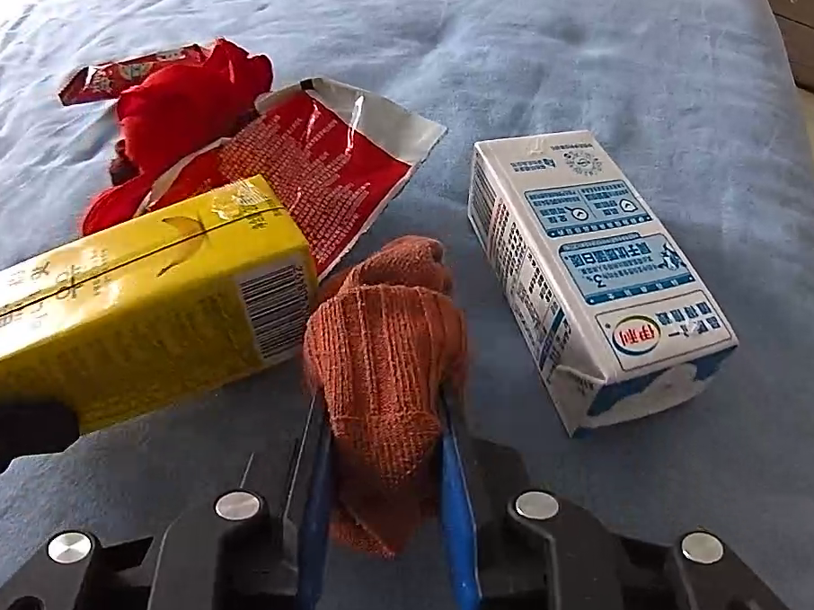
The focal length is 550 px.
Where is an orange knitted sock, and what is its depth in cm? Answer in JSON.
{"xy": [391, 372], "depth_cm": 11.0}
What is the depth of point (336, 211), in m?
0.200
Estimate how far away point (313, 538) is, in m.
0.078
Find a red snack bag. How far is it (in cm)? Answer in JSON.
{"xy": [328, 183], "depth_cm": 20.5}
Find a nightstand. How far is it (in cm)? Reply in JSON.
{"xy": [813, 13], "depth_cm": 107.6}
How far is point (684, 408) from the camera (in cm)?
16.4
